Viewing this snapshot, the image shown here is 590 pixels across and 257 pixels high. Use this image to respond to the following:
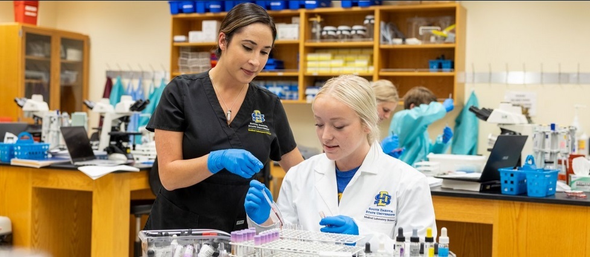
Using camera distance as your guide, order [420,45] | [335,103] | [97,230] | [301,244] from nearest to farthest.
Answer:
[301,244] → [335,103] → [97,230] → [420,45]

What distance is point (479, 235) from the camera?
331 centimetres

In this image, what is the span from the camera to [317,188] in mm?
2029

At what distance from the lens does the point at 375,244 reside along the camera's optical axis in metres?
1.62

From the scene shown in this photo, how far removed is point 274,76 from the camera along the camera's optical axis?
6.29m

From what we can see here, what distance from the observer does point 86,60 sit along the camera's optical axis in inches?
287

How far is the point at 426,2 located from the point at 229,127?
380 centimetres

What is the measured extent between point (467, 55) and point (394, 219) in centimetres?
411

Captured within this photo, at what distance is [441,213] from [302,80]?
10.1 ft

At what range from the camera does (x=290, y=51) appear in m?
6.31

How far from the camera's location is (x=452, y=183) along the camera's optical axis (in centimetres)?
303

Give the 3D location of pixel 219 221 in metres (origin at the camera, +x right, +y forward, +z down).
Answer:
(-0.27, 2.24, 0.33)

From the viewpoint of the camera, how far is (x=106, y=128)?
416 cm

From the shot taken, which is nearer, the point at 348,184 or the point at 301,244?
the point at 301,244

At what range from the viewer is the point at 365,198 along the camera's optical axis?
1948mm

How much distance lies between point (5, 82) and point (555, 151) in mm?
5465

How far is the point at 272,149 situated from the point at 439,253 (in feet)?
3.41

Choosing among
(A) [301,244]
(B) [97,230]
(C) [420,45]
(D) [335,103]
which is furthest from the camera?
(C) [420,45]

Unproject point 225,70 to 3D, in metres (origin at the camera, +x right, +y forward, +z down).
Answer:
(-0.25, 2.21, -0.21)

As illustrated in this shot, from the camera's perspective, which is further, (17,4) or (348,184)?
(17,4)

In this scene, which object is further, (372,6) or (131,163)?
(372,6)

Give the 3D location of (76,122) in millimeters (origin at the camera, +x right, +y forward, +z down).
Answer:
(-1675, 4777, -46)

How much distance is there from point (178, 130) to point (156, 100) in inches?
182
